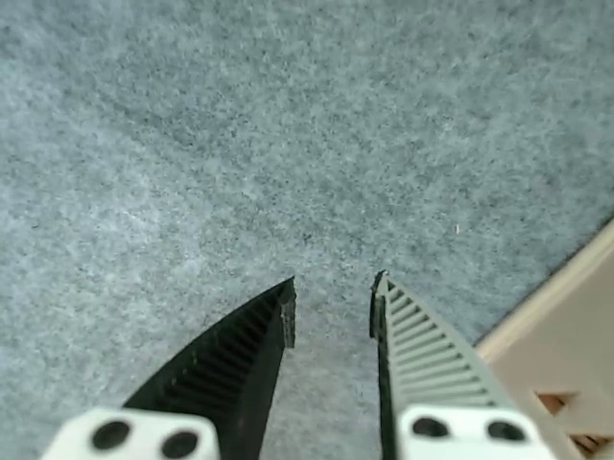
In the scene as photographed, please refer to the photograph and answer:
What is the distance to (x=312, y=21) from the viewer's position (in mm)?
119

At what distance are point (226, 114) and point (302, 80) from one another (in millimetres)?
24

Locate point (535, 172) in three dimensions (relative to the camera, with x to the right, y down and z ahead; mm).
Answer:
(68, -17, 130)

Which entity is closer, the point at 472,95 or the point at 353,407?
the point at 472,95

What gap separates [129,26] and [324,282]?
93 mm

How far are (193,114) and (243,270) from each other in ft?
0.16

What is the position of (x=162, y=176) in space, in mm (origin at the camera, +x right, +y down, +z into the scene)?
(-43, -16, 131)

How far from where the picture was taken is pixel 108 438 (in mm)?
72

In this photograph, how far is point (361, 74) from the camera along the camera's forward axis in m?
0.12

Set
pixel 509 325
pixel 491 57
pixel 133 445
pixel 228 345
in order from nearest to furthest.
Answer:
1. pixel 133 445
2. pixel 228 345
3. pixel 491 57
4. pixel 509 325

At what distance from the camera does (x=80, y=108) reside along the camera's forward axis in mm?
125

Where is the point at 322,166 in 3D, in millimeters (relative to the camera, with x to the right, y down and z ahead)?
(5, -19, 129)

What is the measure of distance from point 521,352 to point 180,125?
0.13 meters

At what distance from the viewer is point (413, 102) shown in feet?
0.41

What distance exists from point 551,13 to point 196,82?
0.10 m

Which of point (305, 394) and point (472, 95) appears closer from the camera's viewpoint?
point (472, 95)

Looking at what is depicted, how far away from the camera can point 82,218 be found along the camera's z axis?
135 millimetres

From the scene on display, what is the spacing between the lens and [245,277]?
14.0 cm

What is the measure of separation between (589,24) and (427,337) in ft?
0.32

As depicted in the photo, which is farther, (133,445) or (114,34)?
(114,34)

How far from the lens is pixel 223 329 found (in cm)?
10.4

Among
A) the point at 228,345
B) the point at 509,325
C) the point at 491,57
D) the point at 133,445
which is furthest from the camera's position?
the point at 509,325

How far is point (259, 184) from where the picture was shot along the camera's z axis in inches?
5.16
